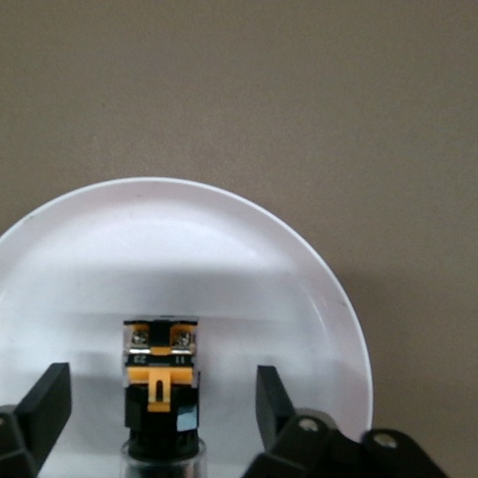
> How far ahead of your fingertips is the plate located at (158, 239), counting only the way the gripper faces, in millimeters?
15 mm
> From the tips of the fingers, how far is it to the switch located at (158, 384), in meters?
0.025 m
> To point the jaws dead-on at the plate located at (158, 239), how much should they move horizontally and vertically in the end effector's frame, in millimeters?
left: 4 mm, up: 59 mm
